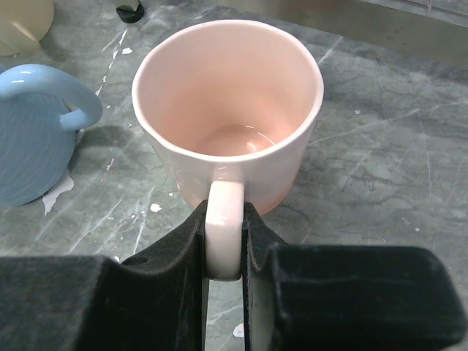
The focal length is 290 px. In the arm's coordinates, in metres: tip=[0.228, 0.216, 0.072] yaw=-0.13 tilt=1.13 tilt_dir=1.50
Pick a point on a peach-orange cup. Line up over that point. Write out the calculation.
Peach-orange cup: pixel (228, 110)
Going straight down, the gripper lands at: (233, 205)
Error right in the image ≈ -0.008 m
Error up in the image ≈ 0.068 m
Image right, in the arm's axes = (cos(yaw), sin(yaw)) = (cos(-0.13), sin(-0.13)) = (0.992, -0.130)
Image up, in the arm's axes = (-sin(yaw), cos(yaw)) = (0.130, 0.992)
Move = error right × image right + error up × image up = -0.008 × (0.992, -0.130) + 0.068 × (0.130, 0.992) = (0.001, 0.068) m
Target = tip + move = (0.228, 0.216) + (0.001, 0.068) = (0.229, 0.284) m
Distance to move = √(0.001² + 0.068²) = 0.068 m
Lined up to begin with (within 0.02 m)? 0.068 ≥ 0.02, so no
